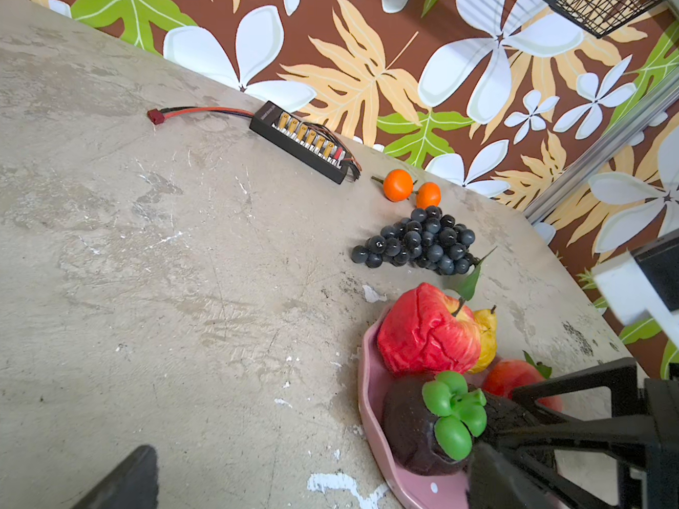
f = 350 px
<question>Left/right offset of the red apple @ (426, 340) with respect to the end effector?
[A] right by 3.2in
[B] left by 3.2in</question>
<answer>[A] right by 3.2in</answer>
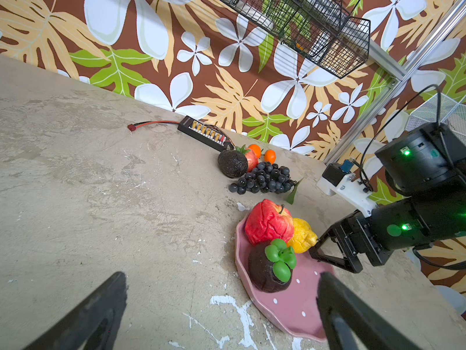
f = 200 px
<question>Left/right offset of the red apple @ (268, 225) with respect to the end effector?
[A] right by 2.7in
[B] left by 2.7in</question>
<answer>[A] right by 2.7in</answer>
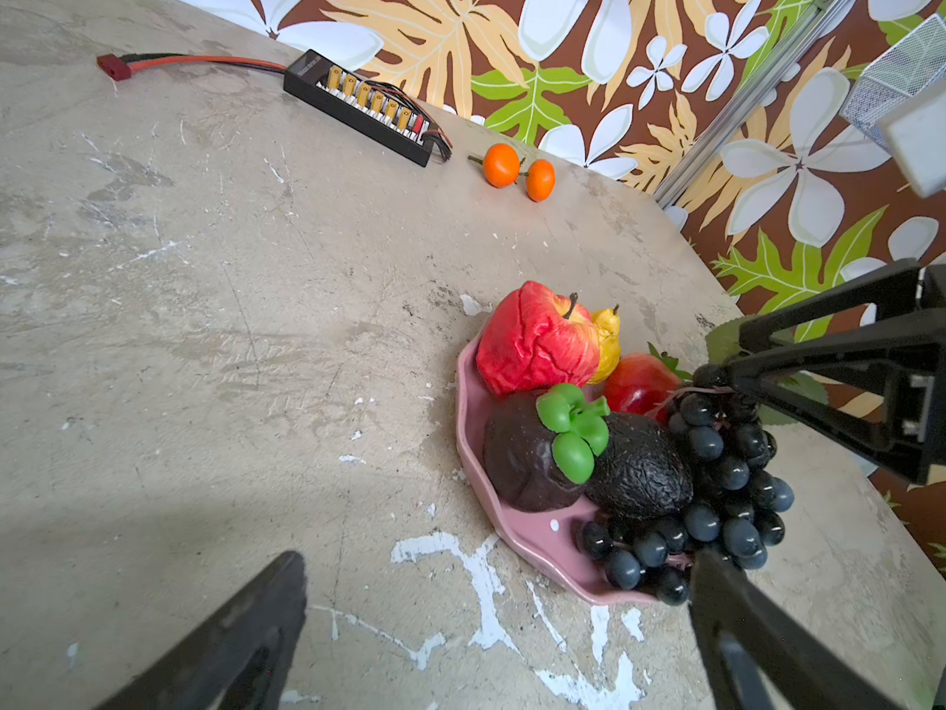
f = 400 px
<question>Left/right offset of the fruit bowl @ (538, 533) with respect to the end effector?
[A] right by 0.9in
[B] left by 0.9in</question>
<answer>[A] right by 0.9in</answer>
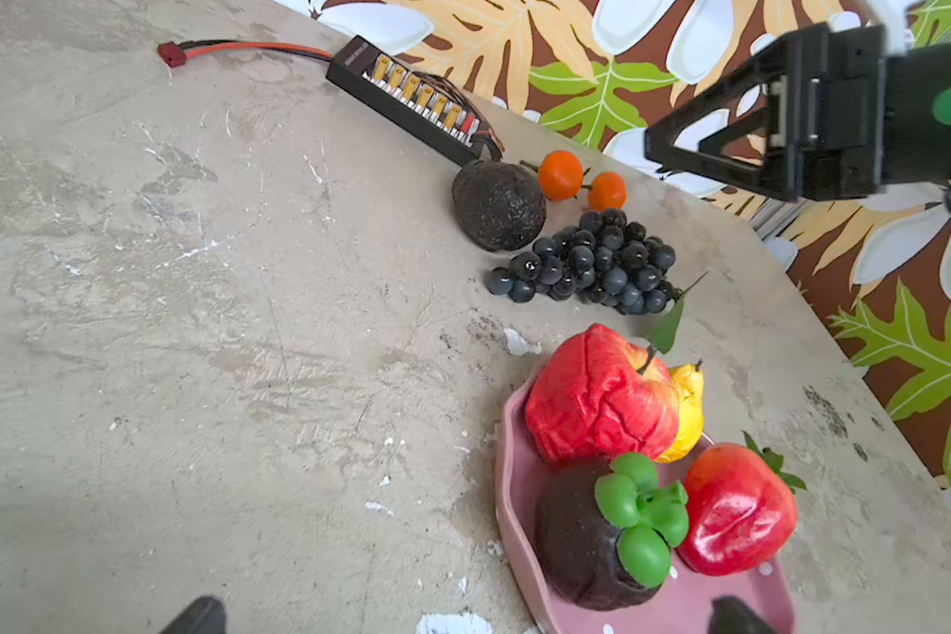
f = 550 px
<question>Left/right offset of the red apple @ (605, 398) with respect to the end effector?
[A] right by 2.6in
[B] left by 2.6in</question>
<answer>[A] right by 2.6in</answer>
